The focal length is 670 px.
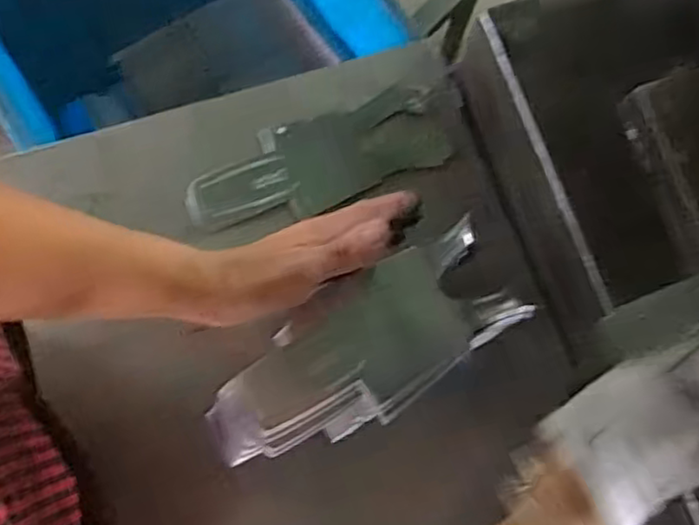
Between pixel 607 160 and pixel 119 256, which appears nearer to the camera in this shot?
pixel 119 256

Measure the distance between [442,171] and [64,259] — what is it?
27.9 cm

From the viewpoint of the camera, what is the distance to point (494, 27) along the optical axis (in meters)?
0.44

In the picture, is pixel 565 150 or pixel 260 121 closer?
pixel 565 150

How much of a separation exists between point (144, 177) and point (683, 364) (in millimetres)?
359

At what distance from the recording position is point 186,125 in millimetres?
487

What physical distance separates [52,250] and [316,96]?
24.6 cm

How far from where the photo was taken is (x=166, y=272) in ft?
1.14

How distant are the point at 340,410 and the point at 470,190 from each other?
19.4 centimetres

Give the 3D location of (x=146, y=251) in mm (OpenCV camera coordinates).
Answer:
(-107, -6, 344)

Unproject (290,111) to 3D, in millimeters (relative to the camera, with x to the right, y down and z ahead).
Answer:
(-45, -114, 497)

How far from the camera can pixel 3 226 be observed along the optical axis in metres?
0.31

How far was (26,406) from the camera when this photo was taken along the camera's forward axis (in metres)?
0.40

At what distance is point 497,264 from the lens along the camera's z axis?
1.589ft

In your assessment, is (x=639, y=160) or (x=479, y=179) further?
(x=479, y=179)

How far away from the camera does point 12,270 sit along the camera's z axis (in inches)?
12.40

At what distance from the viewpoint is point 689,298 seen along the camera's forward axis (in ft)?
1.07

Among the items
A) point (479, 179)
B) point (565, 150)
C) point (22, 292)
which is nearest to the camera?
point (22, 292)

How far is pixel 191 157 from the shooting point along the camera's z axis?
483 mm

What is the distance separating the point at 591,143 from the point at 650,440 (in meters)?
0.20

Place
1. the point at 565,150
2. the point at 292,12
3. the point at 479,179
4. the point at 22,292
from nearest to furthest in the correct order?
the point at 22,292 → the point at 565,150 → the point at 479,179 → the point at 292,12

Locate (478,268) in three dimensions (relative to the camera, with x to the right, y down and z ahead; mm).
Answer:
(92, 4, 489)

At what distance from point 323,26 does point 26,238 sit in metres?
0.39
